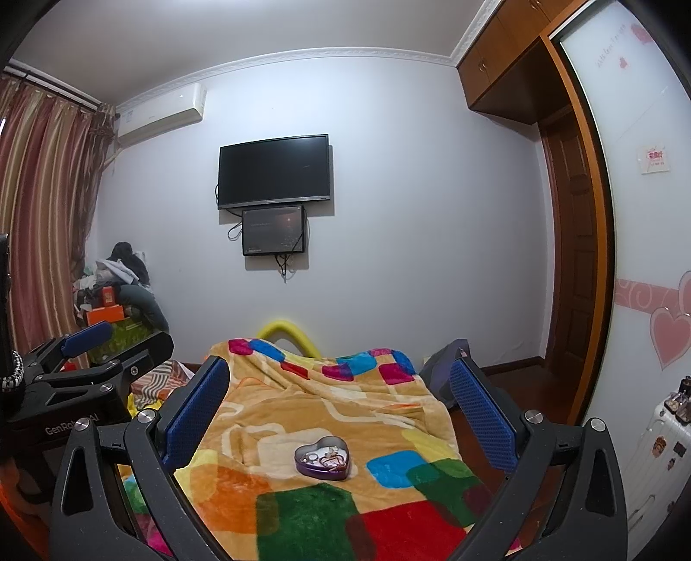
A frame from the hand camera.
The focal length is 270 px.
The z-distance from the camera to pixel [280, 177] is 1.52 meters.
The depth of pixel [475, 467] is 0.91 meters.
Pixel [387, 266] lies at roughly 1.66 meters from the camera.
